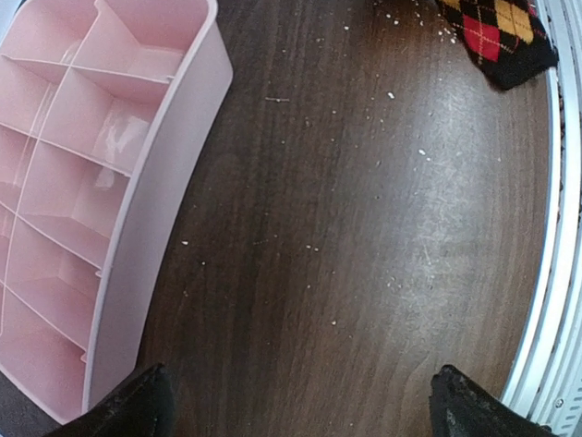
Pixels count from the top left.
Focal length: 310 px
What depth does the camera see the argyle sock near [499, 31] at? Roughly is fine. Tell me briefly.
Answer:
8 in from the camera.
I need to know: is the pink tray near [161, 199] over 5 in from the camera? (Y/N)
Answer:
Y
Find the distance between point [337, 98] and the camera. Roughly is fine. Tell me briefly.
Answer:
Depth: 9 in.
